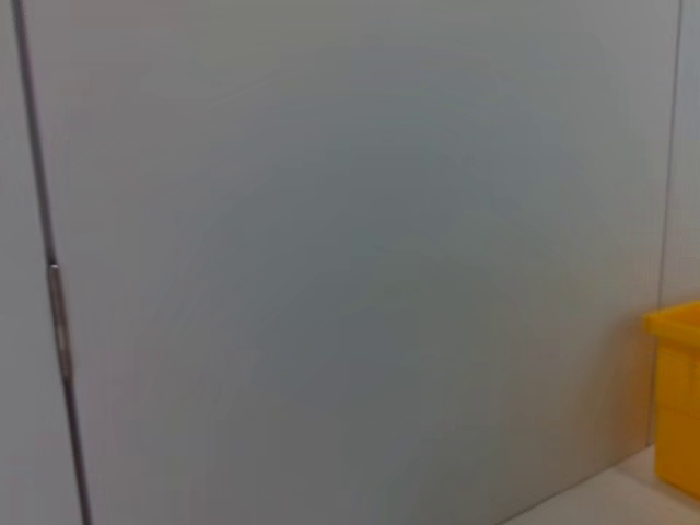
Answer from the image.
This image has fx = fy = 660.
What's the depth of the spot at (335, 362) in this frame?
approx. 32.3 cm
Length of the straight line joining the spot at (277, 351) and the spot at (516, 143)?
approx. 17.7 cm
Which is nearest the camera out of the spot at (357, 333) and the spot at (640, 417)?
the spot at (357, 333)
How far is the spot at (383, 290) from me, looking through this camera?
approx. 33.2 cm
